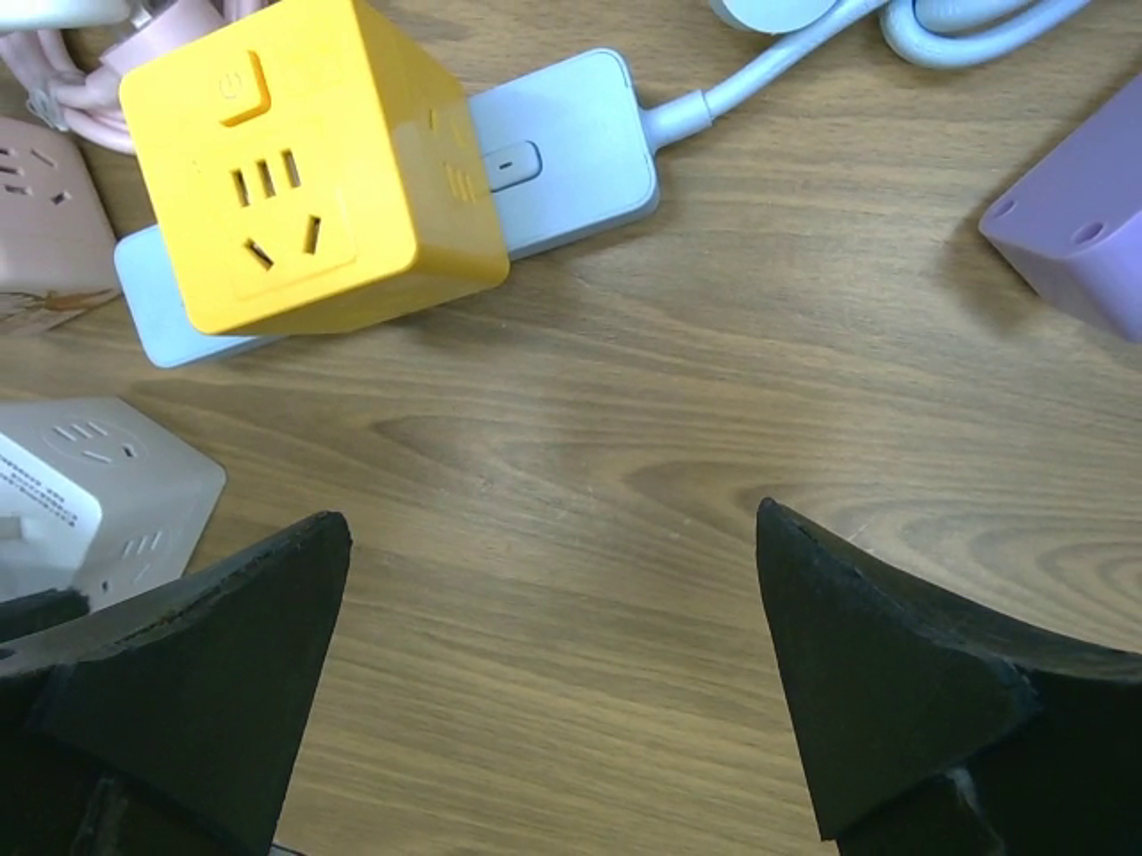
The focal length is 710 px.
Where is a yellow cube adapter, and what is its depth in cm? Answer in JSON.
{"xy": [304, 172], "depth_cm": 14.3}
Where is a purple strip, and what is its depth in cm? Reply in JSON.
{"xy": [1082, 232], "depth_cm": 15.2}
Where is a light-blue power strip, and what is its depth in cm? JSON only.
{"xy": [562, 161], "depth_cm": 18.8}
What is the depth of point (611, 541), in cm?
23.5
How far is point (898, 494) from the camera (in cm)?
21.4
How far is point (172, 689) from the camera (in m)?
0.086
